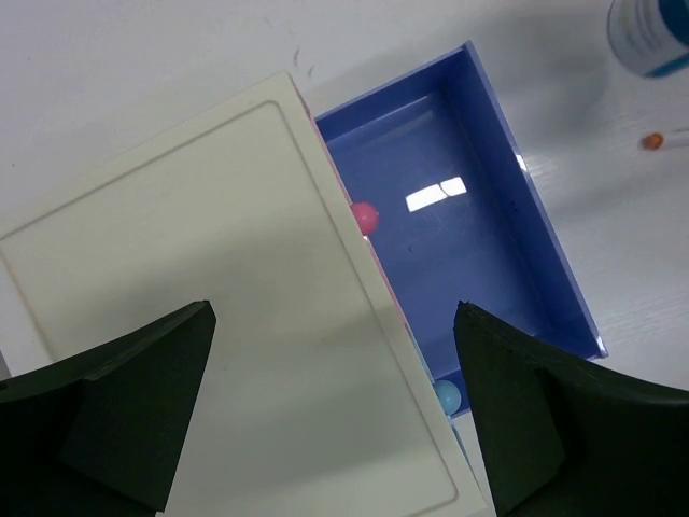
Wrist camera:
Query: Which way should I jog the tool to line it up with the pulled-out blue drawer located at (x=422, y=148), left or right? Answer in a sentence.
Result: The pulled-out blue drawer located at (x=422, y=148) lies to the gripper's right.
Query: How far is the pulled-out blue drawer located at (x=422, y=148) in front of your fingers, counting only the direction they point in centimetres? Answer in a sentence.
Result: Along the tool axis, the pulled-out blue drawer located at (x=422, y=148) sits beyond the tool tip by 20.8 centimeters.
